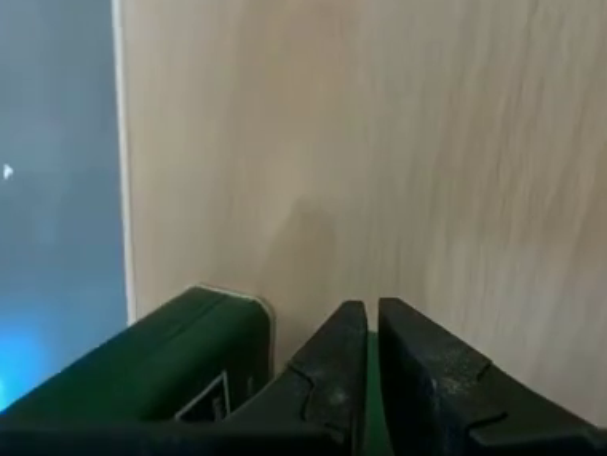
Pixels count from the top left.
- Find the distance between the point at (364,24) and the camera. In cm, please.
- 12.1 centimeters
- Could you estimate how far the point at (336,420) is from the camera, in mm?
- 57 millimeters
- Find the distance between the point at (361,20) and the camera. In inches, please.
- 4.8 inches
